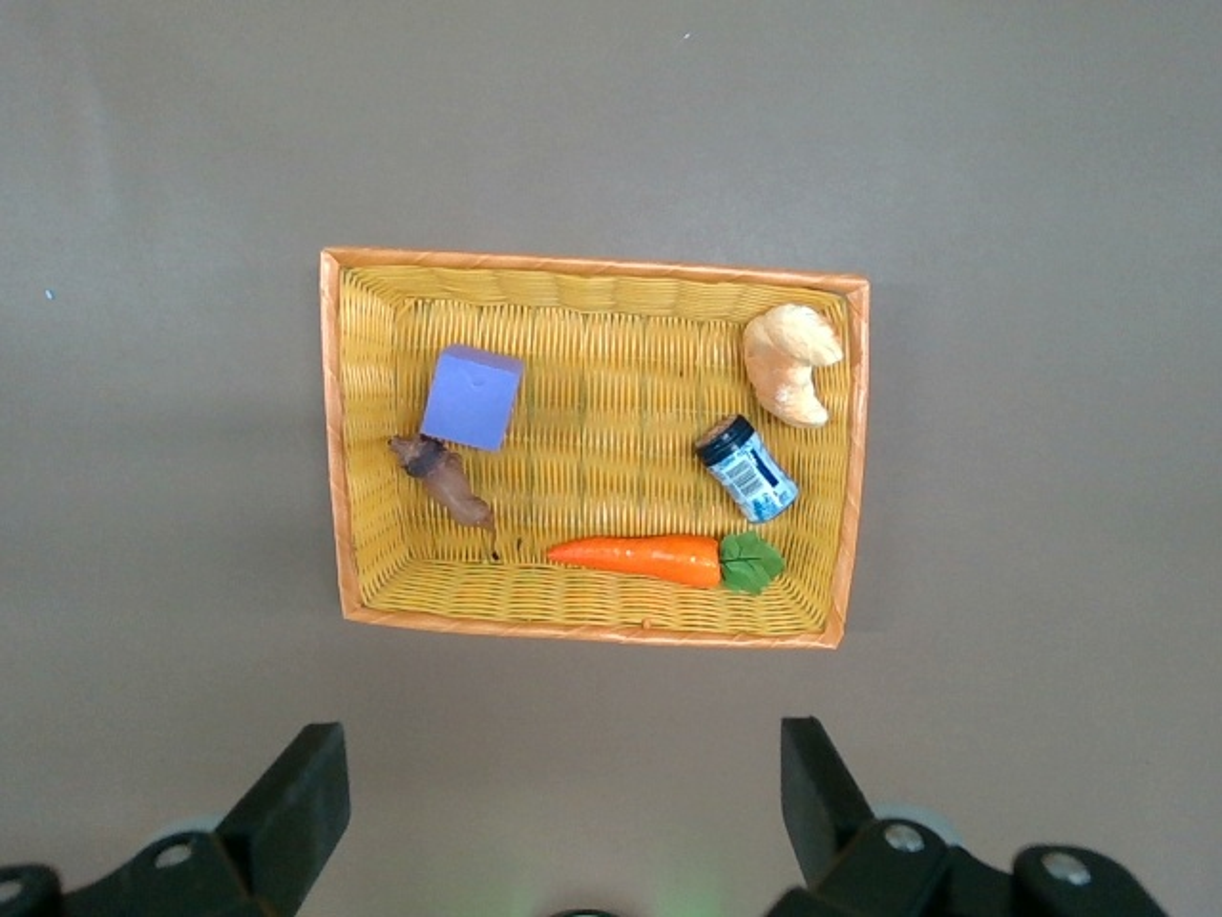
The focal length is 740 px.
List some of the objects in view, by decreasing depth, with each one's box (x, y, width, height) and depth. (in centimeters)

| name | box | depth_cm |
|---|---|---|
| orange carrot | [546, 535, 176, 53] | 59.2 |
| yellow wicker basket | [321, 248, 548, 400] | 59.1 |
| blue jar | [695, 415, 105, 108] | 56.0 |
| blue box | [422, 344, 103, 107] | 53.6 |
| croissant | [743, 304, 101, 124] | 51.9 |

